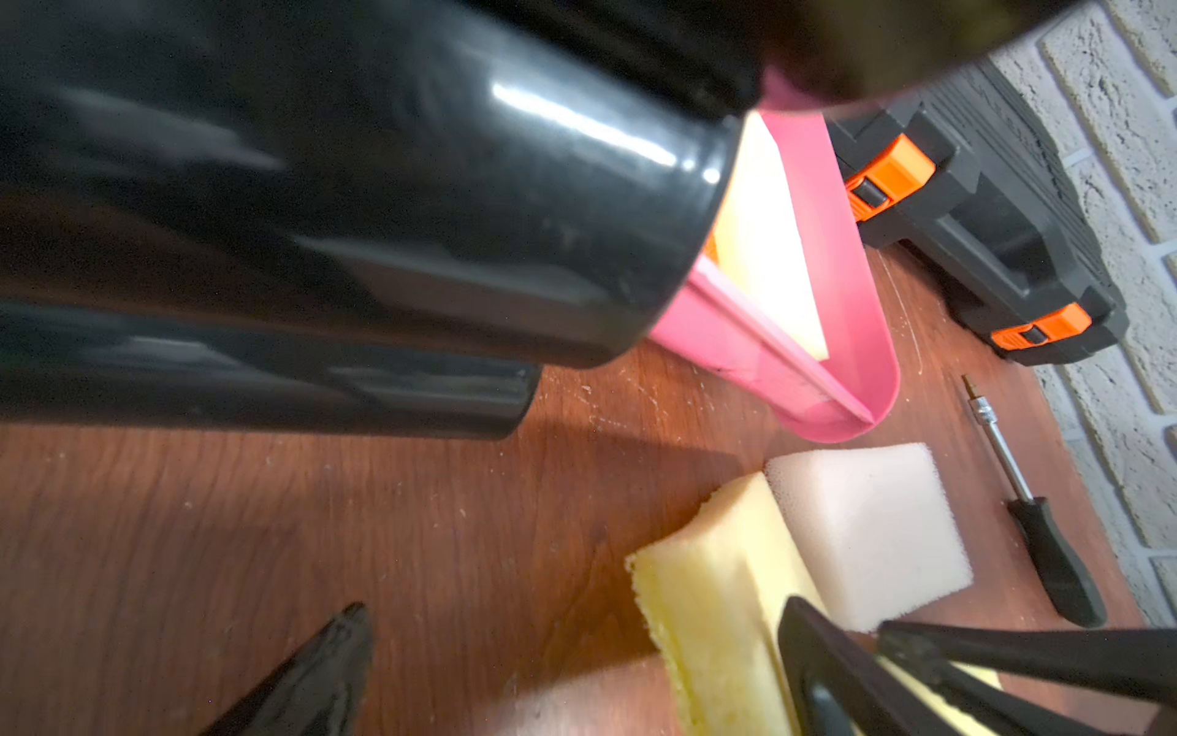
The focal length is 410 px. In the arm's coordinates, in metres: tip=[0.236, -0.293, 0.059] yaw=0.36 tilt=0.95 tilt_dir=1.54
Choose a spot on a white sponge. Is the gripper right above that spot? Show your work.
White sponge: at (873, 529)
Spot straight below the gripper: (513, 598)
Offset right in the image ≈ 0.162 m
Offset up in the image ≈ 0.022 m
Image right, in the arm's axes = (cos(yaw), sin(yaw)) = (cos(0.36), sin(0.36)) = (0.936, 0.352)
Image up, in the arm's axes = (-sin(yaw), cos(yaw)) = (-0.352, 0.936)
Move = offset right × image right + offset up × image up = 0.162 × (0.936, 0.352) + 0.022 × (-0.352, 0.936) = (0.144, 0.078) m
New position = tip + move = (0.236, -0.293) + (0.144, 0.078) = (0.380, -0.215) m
Distance to move = √(0.144² + 0.078²) = 0.164 m
Lined up (within 0.02 m)? 0.164 ≥ 0.02, so no
